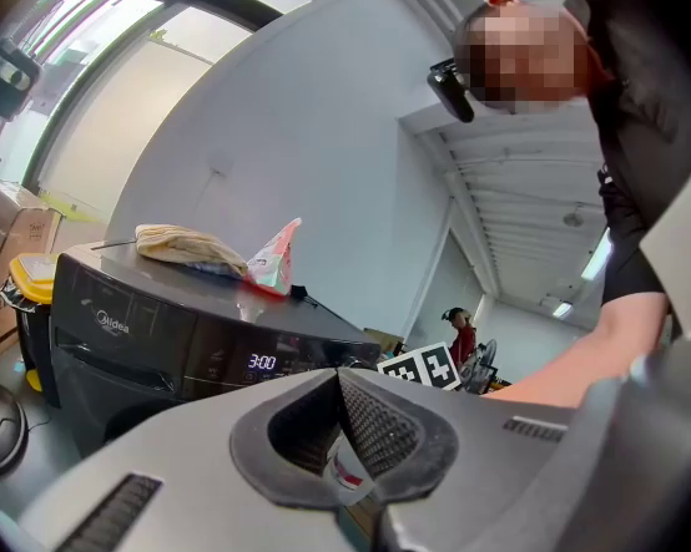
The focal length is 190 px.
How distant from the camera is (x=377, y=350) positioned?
0.434m

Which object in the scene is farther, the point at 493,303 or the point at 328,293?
the point at 493,303

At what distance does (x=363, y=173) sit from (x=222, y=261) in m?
1.163

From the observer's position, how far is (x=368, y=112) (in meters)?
1.131

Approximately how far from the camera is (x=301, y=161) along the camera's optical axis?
3.159 ft

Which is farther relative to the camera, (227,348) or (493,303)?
(493,303)

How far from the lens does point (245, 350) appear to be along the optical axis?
0.744 ft

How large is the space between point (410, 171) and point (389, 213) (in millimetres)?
493

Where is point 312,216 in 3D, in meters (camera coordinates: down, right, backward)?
(-0.358, -0.195, -1.080)

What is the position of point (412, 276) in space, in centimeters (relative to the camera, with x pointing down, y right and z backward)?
(-0.2, 67.2, -184.3)

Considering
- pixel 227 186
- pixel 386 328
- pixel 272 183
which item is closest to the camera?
pixel 227 186

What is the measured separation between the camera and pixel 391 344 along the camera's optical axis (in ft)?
5.818

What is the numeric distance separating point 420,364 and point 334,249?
106.2cm

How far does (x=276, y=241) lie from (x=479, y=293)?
5103 millimetres

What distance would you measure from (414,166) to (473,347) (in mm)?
1986

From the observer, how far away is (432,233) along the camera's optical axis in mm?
1925

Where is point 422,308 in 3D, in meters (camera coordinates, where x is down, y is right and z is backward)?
(0.430, 1.028, -2.403)

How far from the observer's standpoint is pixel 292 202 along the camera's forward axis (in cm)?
99.2

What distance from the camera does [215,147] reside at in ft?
2.271

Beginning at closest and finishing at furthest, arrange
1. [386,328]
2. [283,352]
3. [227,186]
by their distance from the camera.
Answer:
[283,352] → [227,186] → [386,328]

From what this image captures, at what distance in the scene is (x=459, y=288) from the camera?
123.36 inches

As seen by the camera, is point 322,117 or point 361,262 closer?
point 322,117

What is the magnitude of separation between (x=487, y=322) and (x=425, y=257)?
4270 millimetres
